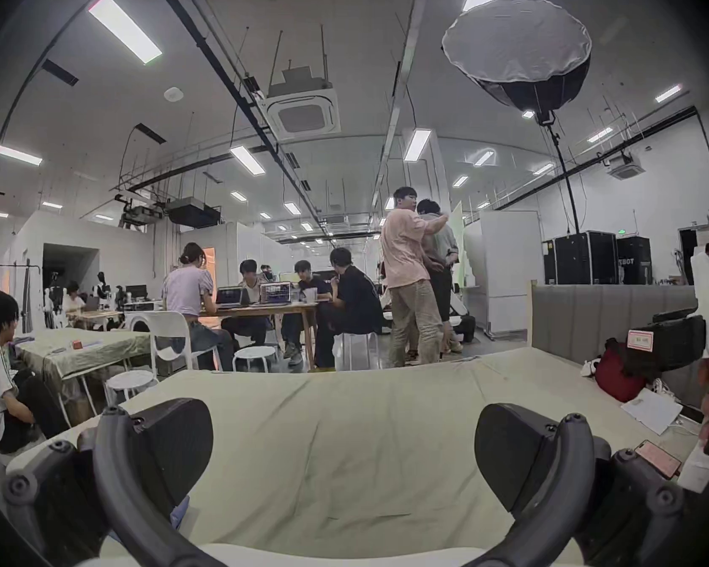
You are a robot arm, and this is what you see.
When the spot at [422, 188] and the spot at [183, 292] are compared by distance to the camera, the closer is the spot at [183, 292].
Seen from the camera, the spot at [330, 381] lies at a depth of 0.99 m.
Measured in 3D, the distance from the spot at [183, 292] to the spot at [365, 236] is 7.06 m.
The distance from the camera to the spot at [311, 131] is 3.16 m.
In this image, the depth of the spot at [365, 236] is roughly 8.12 m.
